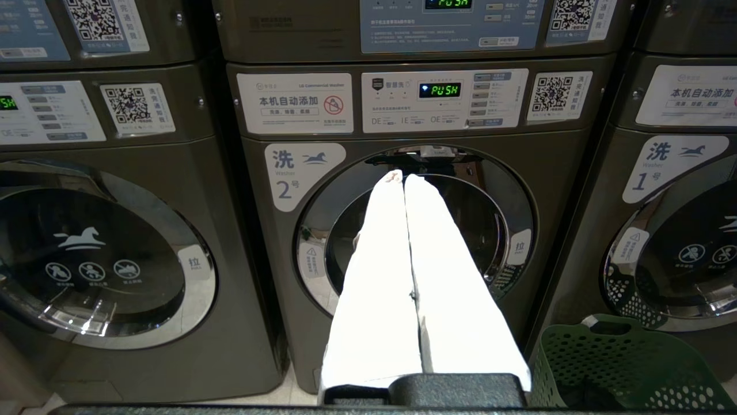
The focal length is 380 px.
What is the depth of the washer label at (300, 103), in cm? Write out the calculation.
Real size ≈ 18.8 cm
Edge pixels: (242, 104), (352, 103)
Size in pixels = sqrt((352 - 242)^2 + (104 - 103)^2) = 110 px
Distance = focal length * real size / size in pixels = 380 * 18.8 / 110 = 64.9 cm
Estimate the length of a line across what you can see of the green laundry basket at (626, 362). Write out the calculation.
Real size ≈ 40.1 cm
Edge pixels: (536, 360), (705, 364)
Size in pixels = sqrt((705 - 536)^2 + (364 - 360)^2) = 169 px
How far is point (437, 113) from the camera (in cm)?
65.6
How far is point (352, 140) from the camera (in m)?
0.678
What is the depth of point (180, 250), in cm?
81.8
